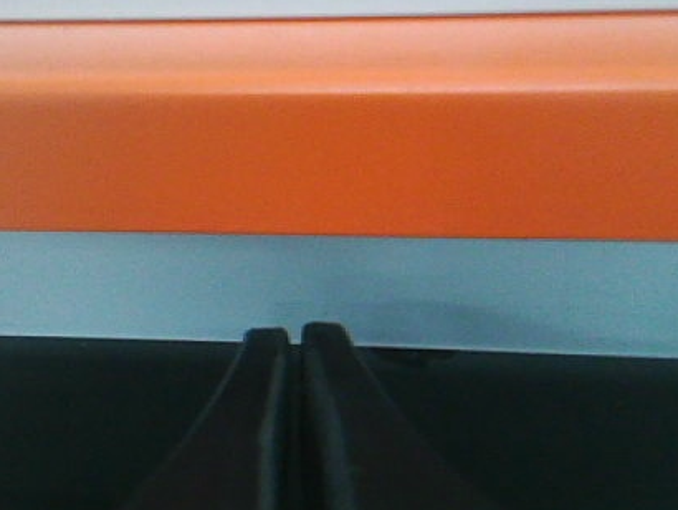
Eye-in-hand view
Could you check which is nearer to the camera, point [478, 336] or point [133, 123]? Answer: Point [133, 123].
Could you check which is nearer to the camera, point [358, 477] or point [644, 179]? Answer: Point [358, 477].
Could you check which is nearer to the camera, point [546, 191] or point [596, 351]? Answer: Point [546, 191].
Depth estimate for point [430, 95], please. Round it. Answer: 10 centimeters.
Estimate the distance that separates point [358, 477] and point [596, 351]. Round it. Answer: 10 centimeters.
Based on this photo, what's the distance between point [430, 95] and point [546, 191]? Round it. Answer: 2 centimeters.
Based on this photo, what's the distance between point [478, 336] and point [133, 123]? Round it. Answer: 9 centimeters.
